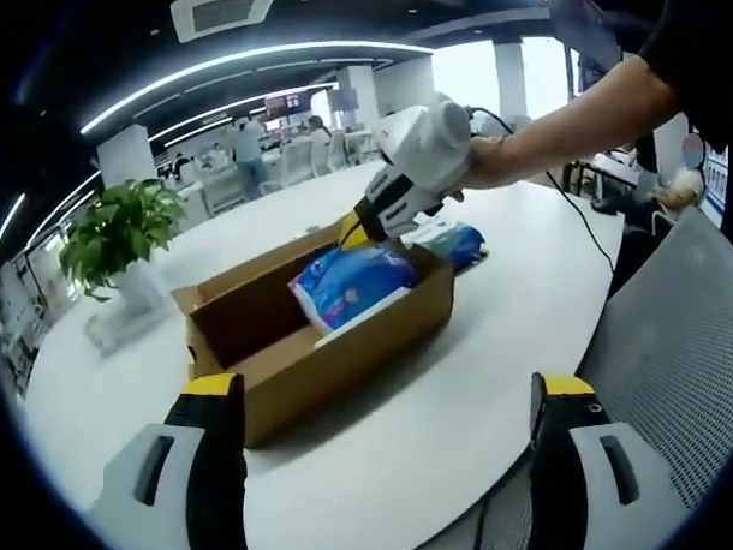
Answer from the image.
pixel column 183, row 155 depth (inches): 170.1
point-to-point distance pixel column 589, row 348–pixel column 365, row 100 (inches): 285.5
closest between pixel column 201, row 329 and pixel column 189, row 261: pixel column 201, row 329
